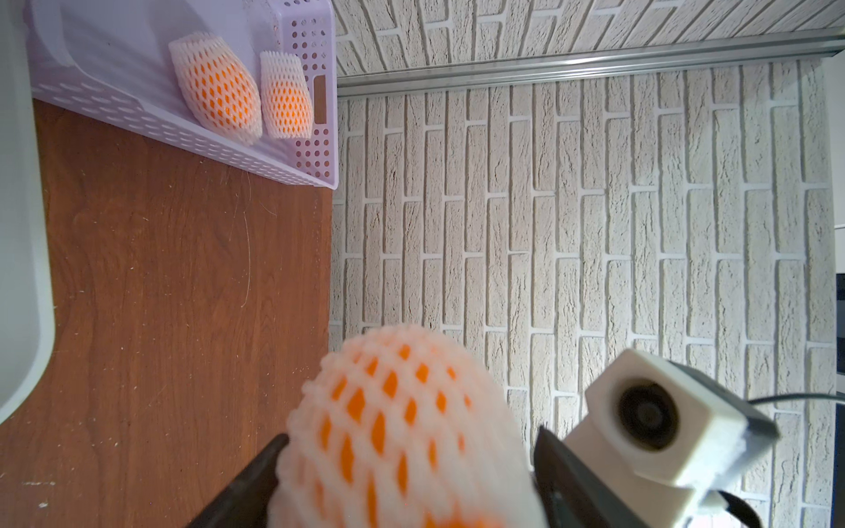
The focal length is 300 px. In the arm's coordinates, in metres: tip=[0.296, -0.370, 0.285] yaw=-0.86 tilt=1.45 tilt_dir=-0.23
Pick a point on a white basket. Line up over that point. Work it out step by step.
White basket: at (101, 67)
Spot straight below the gripper: left of the picture
Error right in the picture ≈ 0.064 m
Error up in the picture ≈ 0.220 m
Picture right, in the arm's axes = (cos(yaw), sin(yaw)) = (cos(-0.86), sin(-0.86)) = (0.652, -0.758)
Picture up, in the arm's axes = (-sin(yaw), cos(yaw)) = (0.758, 0.652)
Move = error right × picture right + error up × picture up = 0.064 × (0.652, -0.758) + 0.220 × (0.758, 0.652) = (0.208, 0.095) m
Target = tip + move = (0.296, -0.370) + (0.208, 0.095) = (0.504, -0.275) m
Length of the move = √(0.208² + 0.095²) = 0.229 m
Lined up before the move (within 0.02 m)? 0.229 ≥ 0.02, so no
